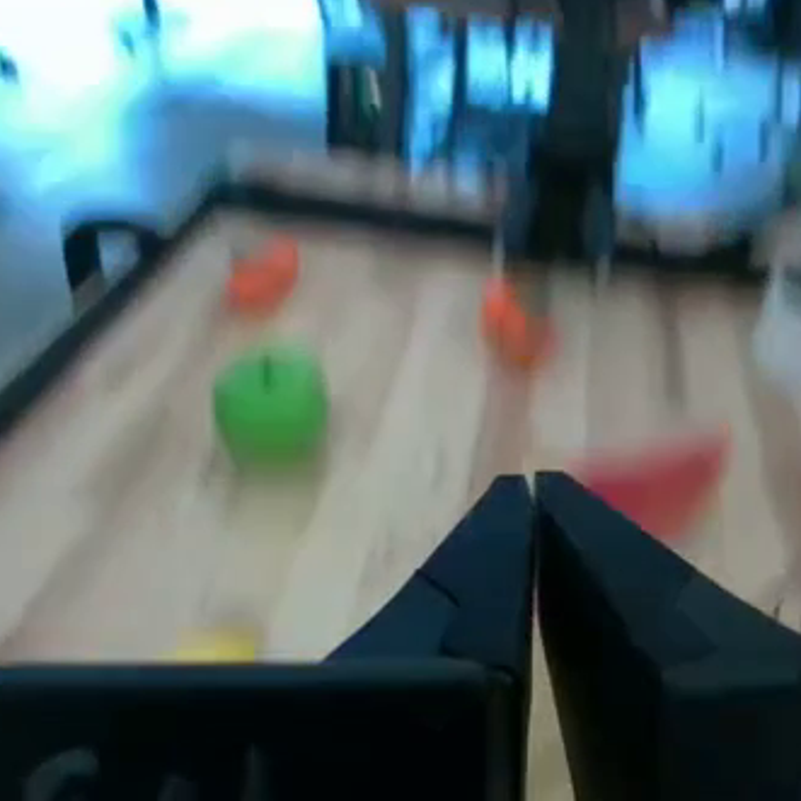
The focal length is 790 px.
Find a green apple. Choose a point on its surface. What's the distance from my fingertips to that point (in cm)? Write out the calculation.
Where the fingertips would meet: at (527, 511), depth ≈ 11.0 cm
Green apple: at (272, 398), depth ≈ 50.8 cm
Ahead = object depth - fingertip depth = 50.8 - 11.0 = 39.8 cm
Right of the fingertips ≈ -12.8 cm
Down from the fingertips ≈ -0.3 cm
Distance = √(ahead² + right² + down²) = √(39.8² + (-12.8)² + (-0.3)²) = 41.8 cm
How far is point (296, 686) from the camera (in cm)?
3.5
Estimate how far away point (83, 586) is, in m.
0.451
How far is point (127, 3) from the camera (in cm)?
438.0
